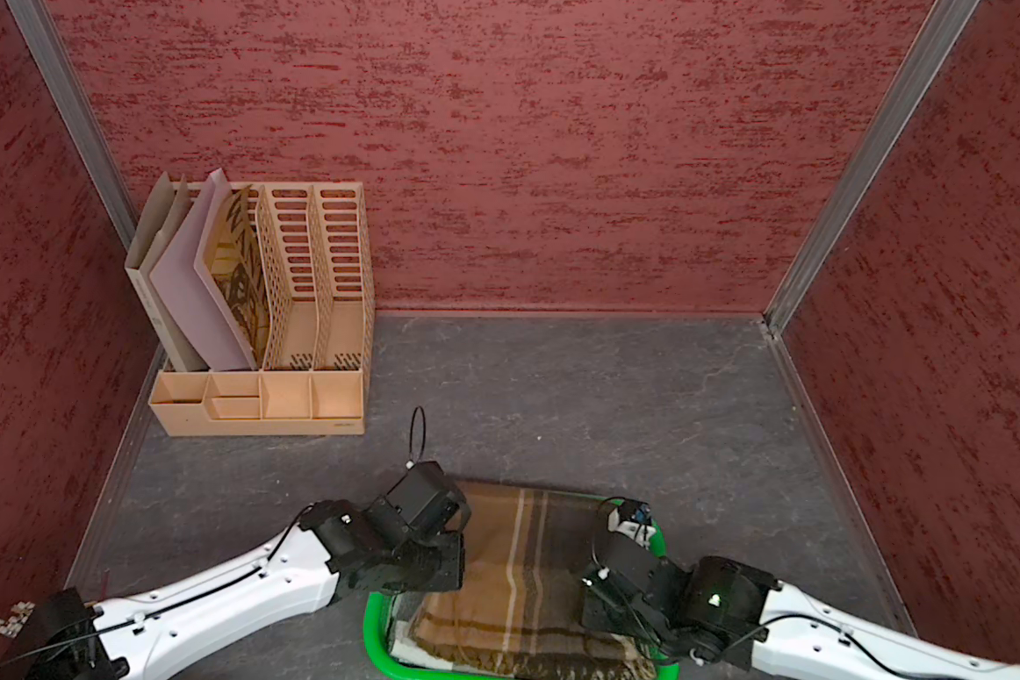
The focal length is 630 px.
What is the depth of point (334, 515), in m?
0.58
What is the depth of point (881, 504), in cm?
98.4
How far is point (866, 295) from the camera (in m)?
1.02
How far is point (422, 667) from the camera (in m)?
0.75
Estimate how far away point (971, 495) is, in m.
0.82
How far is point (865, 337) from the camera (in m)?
1.02
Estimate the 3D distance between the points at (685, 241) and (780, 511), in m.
0.49
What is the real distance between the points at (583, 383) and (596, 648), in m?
0.50
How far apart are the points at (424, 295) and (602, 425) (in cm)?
42.8
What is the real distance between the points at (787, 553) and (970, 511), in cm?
22.6
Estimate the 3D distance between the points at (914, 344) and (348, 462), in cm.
86.2
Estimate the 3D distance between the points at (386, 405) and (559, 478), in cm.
31.8
